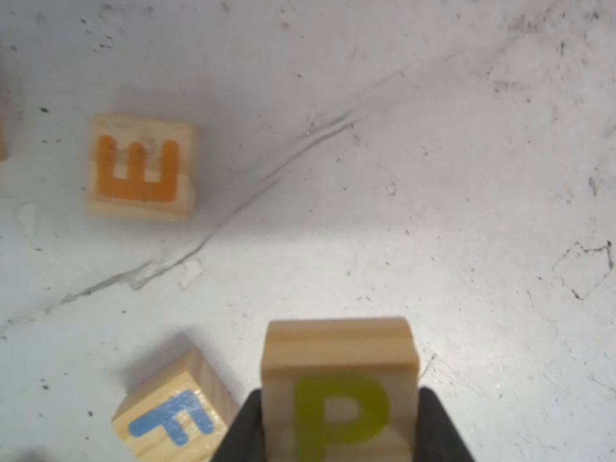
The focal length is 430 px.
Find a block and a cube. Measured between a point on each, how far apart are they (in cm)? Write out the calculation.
Block: at (340, 368), depth ≈ 8.0 cm
Cube: at (142, 152), depth ≈ 13.2 cm
Gap in the image plane ≈ 7.4 cm
Depth gap = 13.2 − 8.0 = 5.2 cm
Total distance = √(gap in the image plane² + depth gap²) = √(7.4² + 5.2²) = 9.0 cm
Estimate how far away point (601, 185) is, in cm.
16.5
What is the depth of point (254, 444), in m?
0.078
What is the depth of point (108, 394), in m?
0.153
